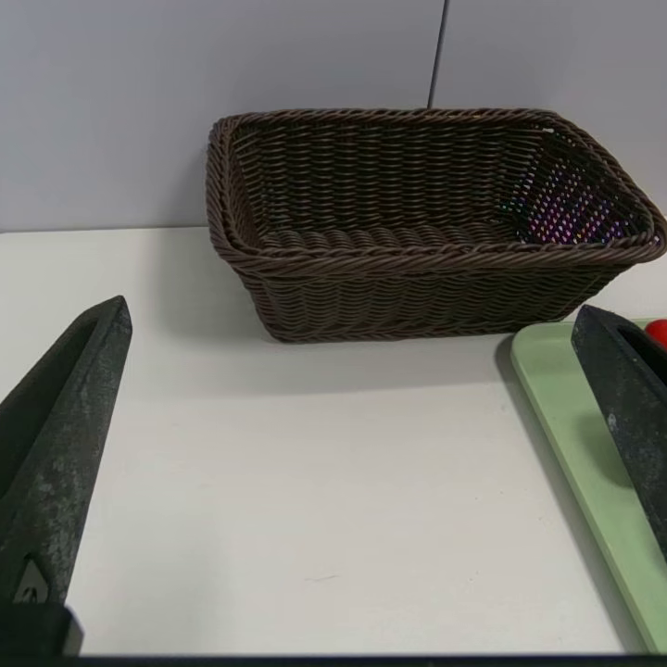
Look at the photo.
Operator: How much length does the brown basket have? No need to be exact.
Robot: 29 centimeters
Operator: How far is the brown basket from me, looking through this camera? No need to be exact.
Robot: 39 centimeters
